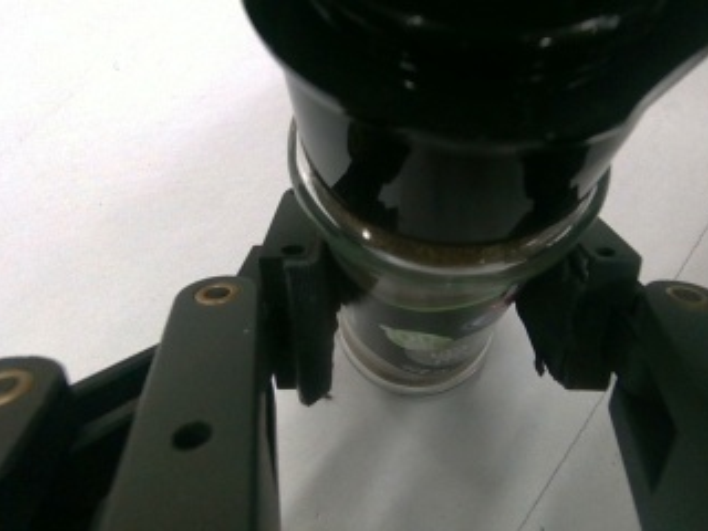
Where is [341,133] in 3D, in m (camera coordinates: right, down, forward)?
(-0.001, -0.010, 0.038)

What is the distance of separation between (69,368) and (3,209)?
2.38 inches

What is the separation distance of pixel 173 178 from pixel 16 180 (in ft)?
0.165

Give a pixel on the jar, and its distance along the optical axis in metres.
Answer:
[428, 279], 0.053 metres

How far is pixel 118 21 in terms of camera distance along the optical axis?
0.192 m

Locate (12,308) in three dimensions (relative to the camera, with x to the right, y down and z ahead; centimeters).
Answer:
(-9.6, 1.2, 14.4)

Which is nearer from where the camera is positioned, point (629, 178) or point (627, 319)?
point (627, 319)

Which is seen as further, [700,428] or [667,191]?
[667,191]

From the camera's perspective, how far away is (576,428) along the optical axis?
118 millimetres

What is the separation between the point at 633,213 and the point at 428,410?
0.089 metres

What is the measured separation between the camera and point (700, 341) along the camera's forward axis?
0.141 ft

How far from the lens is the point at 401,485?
116 millimetres

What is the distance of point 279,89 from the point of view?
0.173 m

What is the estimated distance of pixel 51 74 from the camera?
182mm

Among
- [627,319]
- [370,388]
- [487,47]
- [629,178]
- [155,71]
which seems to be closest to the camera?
[487,47]

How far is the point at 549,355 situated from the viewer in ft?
0.237

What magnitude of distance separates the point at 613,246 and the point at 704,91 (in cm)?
14.4

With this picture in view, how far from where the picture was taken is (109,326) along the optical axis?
140 mm
